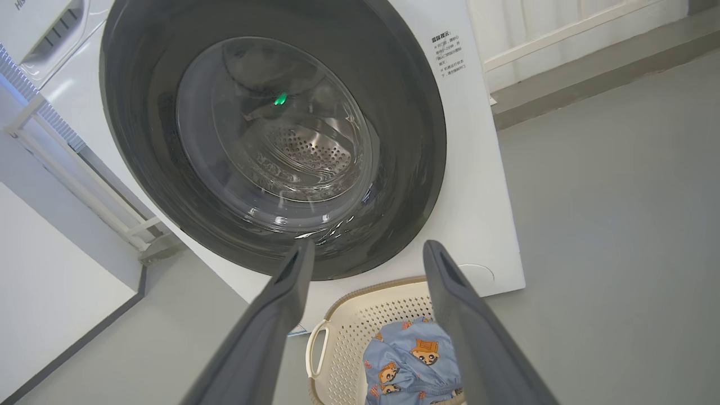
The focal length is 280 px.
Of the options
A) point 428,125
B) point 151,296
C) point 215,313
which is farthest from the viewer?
point 151,296

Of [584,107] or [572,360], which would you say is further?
[584,107]

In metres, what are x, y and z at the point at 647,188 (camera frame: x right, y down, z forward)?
(0.644, -0.032, 0.583)

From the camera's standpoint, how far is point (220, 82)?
1.186 feet

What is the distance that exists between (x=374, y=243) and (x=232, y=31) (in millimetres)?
326

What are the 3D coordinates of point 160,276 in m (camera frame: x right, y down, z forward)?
(-0.997, 0.376, 1.378)

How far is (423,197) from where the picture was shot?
363 mm

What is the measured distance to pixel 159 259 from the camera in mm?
1548

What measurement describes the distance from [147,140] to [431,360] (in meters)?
0.53

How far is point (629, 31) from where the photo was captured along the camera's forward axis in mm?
967

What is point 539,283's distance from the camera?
53.2cm

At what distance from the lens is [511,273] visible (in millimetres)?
498

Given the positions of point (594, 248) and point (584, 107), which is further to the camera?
point (584, 107)

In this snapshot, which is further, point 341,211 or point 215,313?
point 215,313

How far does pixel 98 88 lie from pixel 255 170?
23.4 centimetres

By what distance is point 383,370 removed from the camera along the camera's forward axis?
0.45 metres

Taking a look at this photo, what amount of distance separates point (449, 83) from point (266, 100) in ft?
0.80

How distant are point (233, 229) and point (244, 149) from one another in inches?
5.42

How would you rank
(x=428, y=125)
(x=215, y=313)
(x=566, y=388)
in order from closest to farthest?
(x=428, y=125) < (x=566, y=388) < (x=215, y=313)

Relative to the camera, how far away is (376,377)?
0.45m

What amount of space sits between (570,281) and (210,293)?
1.11 meters

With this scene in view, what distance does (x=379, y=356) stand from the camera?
0.47 meters

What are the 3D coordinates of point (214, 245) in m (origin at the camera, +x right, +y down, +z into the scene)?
(-0.247, 0.075, 0.474)
